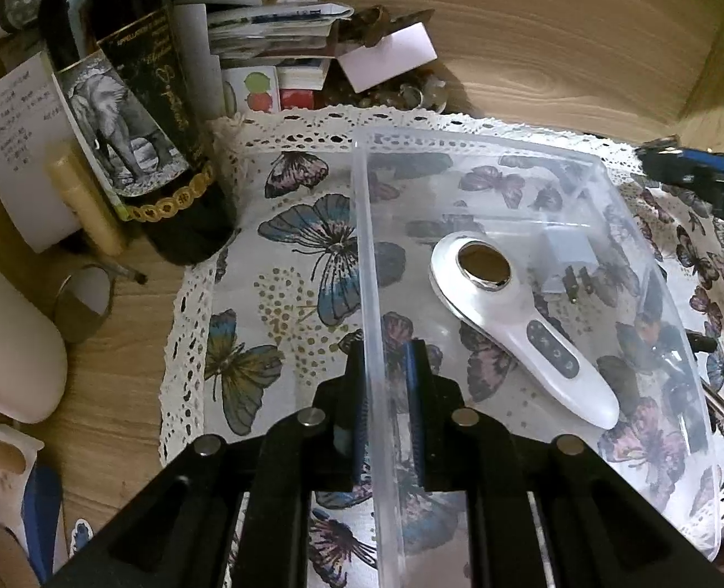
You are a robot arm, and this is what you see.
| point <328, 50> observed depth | 17.6cm. |
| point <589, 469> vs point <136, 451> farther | Point <136, 451>. |
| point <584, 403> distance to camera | 15.3cm. |
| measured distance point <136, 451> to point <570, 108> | 52.6cm. |
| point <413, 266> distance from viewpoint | 21.0cm. |
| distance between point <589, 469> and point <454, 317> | 14.0cm. |
